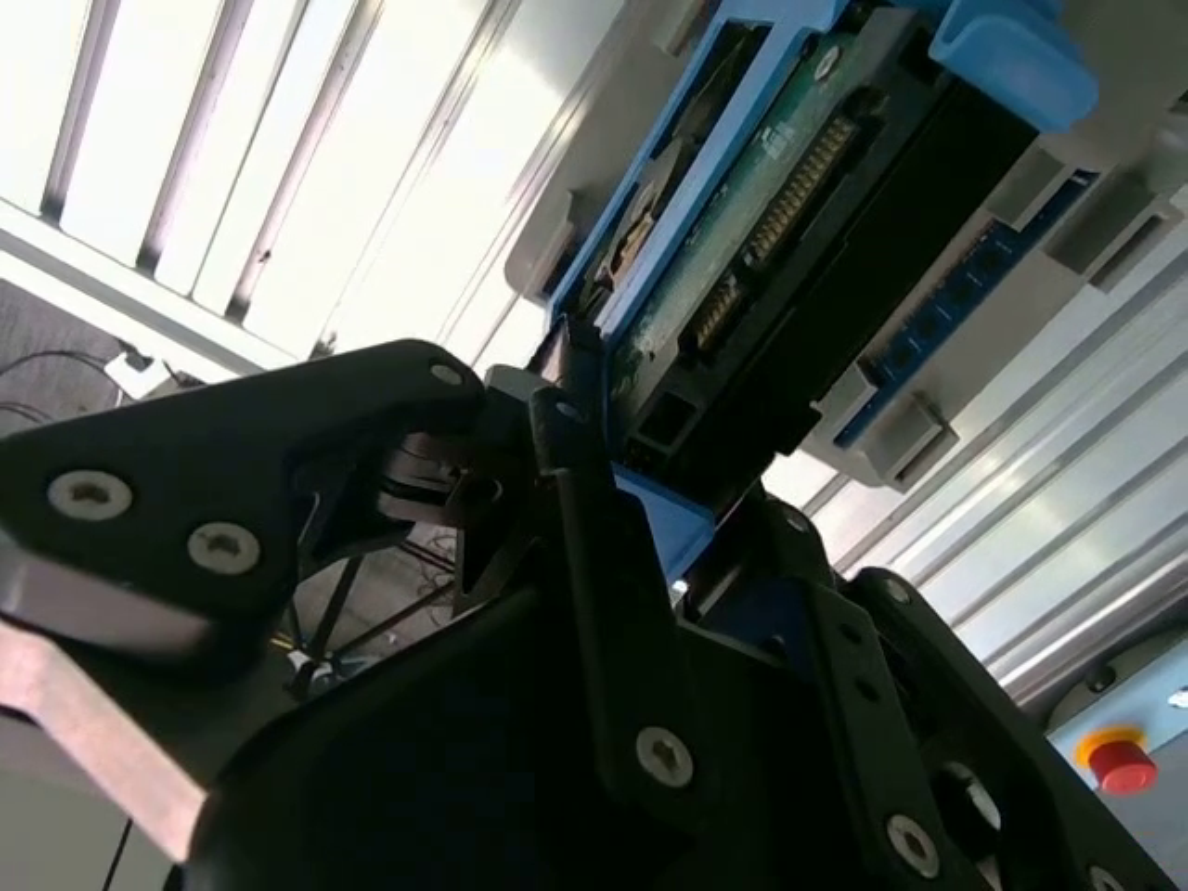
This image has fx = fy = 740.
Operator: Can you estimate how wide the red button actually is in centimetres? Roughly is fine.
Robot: 3 cm
